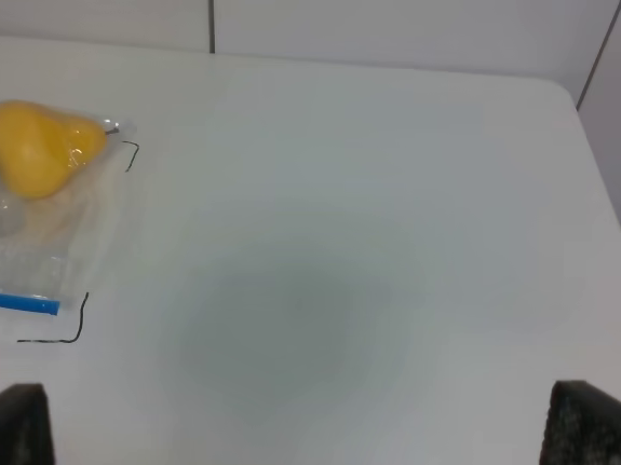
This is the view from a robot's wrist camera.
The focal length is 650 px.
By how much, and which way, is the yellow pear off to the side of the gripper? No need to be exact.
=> 187 millimeters to the left
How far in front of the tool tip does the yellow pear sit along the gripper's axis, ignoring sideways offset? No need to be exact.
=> 408 millimeters
